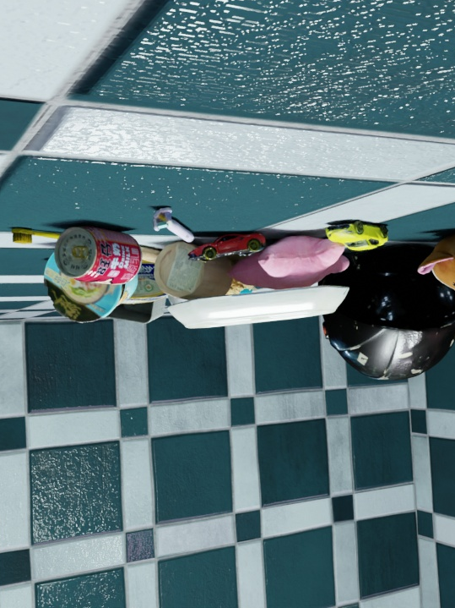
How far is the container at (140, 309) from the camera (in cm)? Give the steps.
Edges: (107, 316), (165, 305)
Actual size ≈ 10.2 cm
Size in the image = sqrt((165 - 107)^2 + (316 - 305)^2) = 59 px
Focal length ≈ 770 px
Depth = focal length * actual size / size in the image = 770 * 10.2 / 59 = 133.1 cm
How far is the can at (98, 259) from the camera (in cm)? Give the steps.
Edges: (54, 251), (141, 259)
Actual size ≈ 10.5 cm
Size in the image = sqrt((141 - 54)^2 + (259 - 251)^2) = 87 px
Depth = focal length * actual size / size in the image = 770 * 10.5 / 87 = 92.9 cm
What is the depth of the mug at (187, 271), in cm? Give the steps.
Edges: (154, 264), (233, 264)
Actual size ≈ 11.5 cm
Size in the image = 233 - 154 = 79 px
Depth = focal length * actual size / size in the image = 770 * 11.5 / 79 = 112.1 cm
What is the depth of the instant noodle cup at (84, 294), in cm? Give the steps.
Edges: (45, 266), (135, 290)
Actual size ≈ 13.0 cm
Size in the image = sqrt((135 - 45)^2 + (290 - 266)^2) = 93 px
Depth = focal length * actual size / size in the image = 770 * 13.0 / 93 = 107.6 cm
